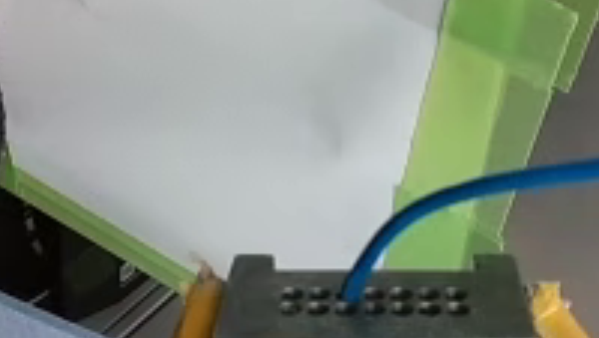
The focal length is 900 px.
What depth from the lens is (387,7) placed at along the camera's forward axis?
0.925 feet

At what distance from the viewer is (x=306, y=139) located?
1.114ft

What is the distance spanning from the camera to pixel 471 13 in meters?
0.261

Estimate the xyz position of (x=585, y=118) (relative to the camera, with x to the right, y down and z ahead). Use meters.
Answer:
(0.083, -0.015, 0.256)

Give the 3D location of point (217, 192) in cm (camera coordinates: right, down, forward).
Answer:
(-3.6, 1.1, 40.1)

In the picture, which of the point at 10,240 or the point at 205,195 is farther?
the point at 10,240

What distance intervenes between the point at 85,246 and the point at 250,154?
1.881ft

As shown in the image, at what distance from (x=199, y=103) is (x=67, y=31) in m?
0.091

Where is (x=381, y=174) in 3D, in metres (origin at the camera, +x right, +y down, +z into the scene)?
(0.030, 0.002, 0.323)

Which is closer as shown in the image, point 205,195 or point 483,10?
point 483,10

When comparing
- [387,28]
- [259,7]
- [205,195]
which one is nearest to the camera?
[387,28]

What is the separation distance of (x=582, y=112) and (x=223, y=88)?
0.507 ft

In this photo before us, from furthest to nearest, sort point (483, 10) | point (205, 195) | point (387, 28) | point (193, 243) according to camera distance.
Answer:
point (193, 243)
point (205, 195)
point (387, 28)
point (483, 10)

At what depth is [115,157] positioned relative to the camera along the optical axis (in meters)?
0.444

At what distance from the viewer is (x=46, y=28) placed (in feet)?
1.443

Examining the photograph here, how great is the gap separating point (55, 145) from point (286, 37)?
7.85 inches

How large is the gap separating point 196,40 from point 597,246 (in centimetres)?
17.4

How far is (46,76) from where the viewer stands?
0.455m

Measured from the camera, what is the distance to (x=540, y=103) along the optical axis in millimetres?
263

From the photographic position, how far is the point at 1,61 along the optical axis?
18.99 inches

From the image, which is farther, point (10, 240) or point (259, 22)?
point (10, 240)

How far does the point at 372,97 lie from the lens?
30.5 centimetres

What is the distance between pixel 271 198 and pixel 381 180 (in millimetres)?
66
